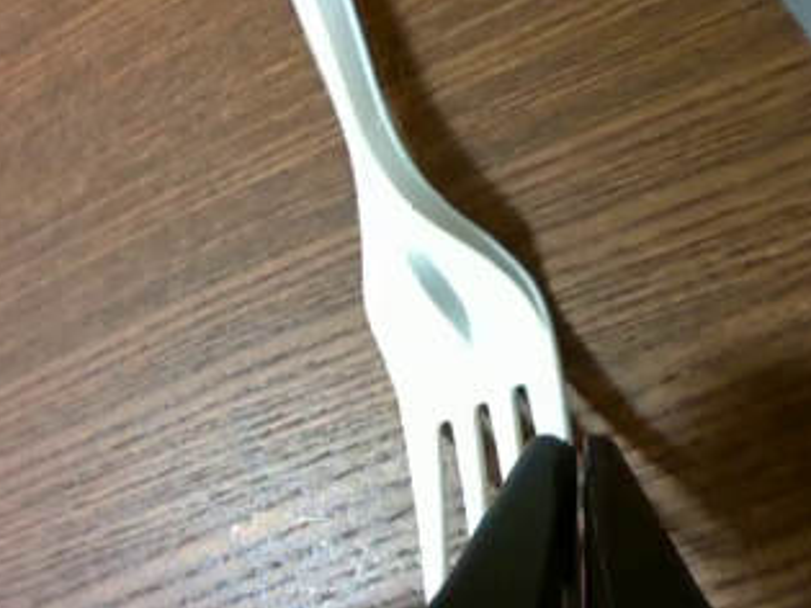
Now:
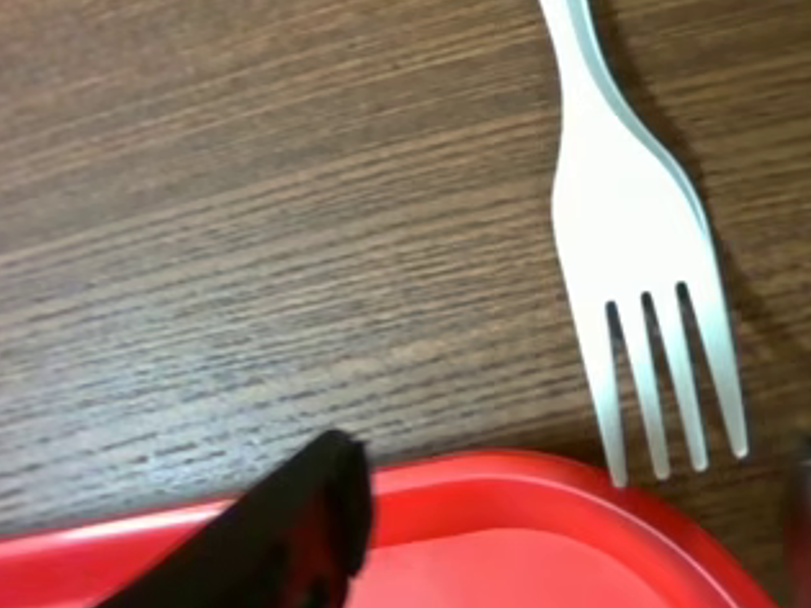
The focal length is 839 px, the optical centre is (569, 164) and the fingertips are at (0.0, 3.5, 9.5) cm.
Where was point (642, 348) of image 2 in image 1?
[475, 471]
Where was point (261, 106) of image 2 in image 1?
[84, 256]
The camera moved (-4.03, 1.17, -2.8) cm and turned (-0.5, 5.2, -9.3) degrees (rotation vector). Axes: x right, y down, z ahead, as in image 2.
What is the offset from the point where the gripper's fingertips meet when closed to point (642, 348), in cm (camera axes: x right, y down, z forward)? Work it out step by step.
Same point in image 1: (475, 471)
Lens distortion: small
Corrected for the turn = (475, 471) rotated by (0.5, -5.2, 9.3) degrees = (349, 442)
Parallax in x = 349 − 642 = -293 px
Pixels from centre = 349 − 569 = -220 px
Depth = (focal length × move right − pixels from centre × move ahead) / parallax = (839 × (-4.03) − (-220) × (-2.8)) / (-293) = (-3381.17 − 616) / (-293) = -3997.17 / (-293) = 13.6 cm
Right of the camera = (x − centre x) × depth / focal length = (642 − 569) × 13.6 / 839 = 1.2 cm
Down from the camera = (y − centre y) × depth / focal length = (348 − 164) × 13.6 / 839 = 3.0 cm
Offset = (right, down, depth) − fingertips = (1.2, 3.0, 13.6) − (0.0, 3.5, 9.5) = (1.2, -0.5, 4.1) cm
If I closed now, would that point be between the fingertips? no
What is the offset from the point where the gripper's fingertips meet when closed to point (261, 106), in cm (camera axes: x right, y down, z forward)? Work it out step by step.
Same point in image 1: (84, 256)
Lens distortion: small
Corrected for the turn = (84, 256) rotated by (0.5, -5.2, 9.3) degrees = (-32, 163)
Parallax in x = -32 − 261 = -293 px
Pixels from centre = -32 − 569 = -601 px
Depth = (focal length × move right − pixels from centre × move ahead) / parallax = (839 × (-4.03) − (-601) × (-2.8)) / (-293) = (-3381.17 − 1682.8) / (-293) = -5063.97 / (-293) = 17.3 cm
Right of the camera = (x − centre x) × depth / focal length = (261 − 569) × 17.3 / 839 = -6.4 cm
Down from the camera = (y − centre y) × depth / focal length = (106 − 164) × 17.3 / 839 = -1.2 cm
Offset = (right, down, depth) − fingertips = (-6.4, -1.2, 17.3) − (0.0, 3.5, 9.5) = (-6.4, -4.7, 7.8) cm
If I closed now, would that point be between the fingertips? no
